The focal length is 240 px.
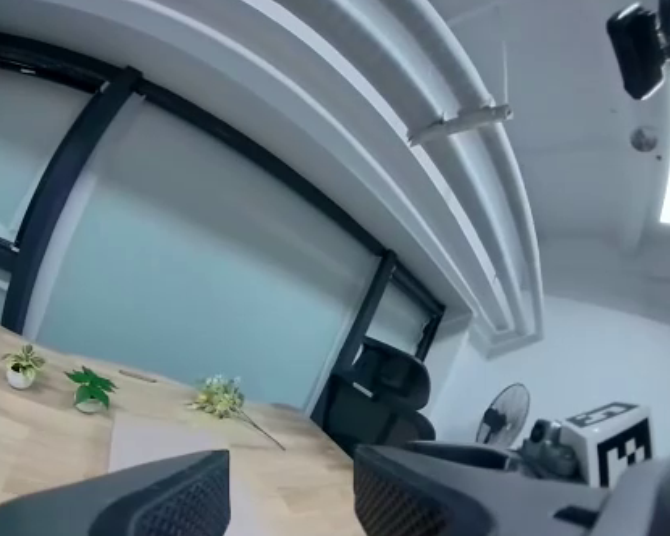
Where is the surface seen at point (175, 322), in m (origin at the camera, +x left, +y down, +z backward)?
(0.705, 0.216, -0.915)

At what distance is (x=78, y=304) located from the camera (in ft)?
2.16

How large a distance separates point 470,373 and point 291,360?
1856mm

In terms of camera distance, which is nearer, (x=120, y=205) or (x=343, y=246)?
(x=120, y=205)

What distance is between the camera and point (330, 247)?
4.702 ft

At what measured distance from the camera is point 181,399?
0.54 meters

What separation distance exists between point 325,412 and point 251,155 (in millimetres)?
1195

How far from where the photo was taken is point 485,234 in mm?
1362

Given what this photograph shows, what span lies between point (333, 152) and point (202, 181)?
576 mm

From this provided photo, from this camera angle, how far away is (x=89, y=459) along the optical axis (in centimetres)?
18.7

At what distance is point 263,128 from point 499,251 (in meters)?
1.43

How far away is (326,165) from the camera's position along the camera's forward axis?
1.08m

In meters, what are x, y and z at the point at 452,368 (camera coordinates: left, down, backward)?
(-0.973, 0.762, -1.794)

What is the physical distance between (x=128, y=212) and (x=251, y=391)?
3.488 feet

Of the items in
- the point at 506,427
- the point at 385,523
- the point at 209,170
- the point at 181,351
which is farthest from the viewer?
the point at 506,427

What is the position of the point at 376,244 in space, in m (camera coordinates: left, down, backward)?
(-0.267, -0.152, -1.598)

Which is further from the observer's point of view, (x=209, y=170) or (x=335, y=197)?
(x=335, y=197)

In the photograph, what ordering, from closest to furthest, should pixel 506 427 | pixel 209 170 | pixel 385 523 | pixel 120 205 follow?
pixel 385 523 → pixel 120 205 → pixel 209 170 → pixel 506 427

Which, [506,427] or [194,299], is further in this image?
[506,427]

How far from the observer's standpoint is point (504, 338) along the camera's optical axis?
242.9 cm

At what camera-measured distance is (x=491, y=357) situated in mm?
2405

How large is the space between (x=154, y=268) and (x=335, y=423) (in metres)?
0.99

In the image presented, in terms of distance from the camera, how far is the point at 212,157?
1.02 m
